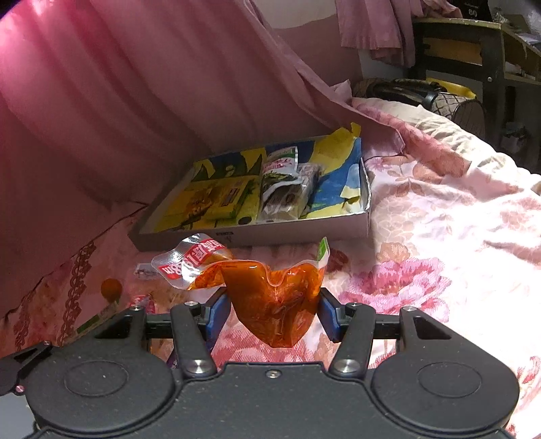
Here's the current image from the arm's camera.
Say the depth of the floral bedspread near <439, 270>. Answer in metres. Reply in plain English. The range from the camera to the floral bedspread near <439, 270> is 0.227m.
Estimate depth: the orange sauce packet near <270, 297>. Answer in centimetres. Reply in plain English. In this image, the depth of the orange sauce packet near <270, 297> is roughly 12.1cm.
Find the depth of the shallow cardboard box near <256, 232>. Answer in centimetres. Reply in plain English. Along the camera's viewing axis, the shallow cardboard box near <256, 232> is 29.4cm out.
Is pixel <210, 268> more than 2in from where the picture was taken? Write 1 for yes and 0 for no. 1
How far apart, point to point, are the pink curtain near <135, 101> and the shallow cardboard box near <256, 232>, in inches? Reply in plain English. The estimated distance from the shallow cardboard box near <256, 232> to the pink curtain near <135, 101> is 16.6in.
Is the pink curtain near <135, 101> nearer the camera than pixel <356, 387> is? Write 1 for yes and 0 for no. 0
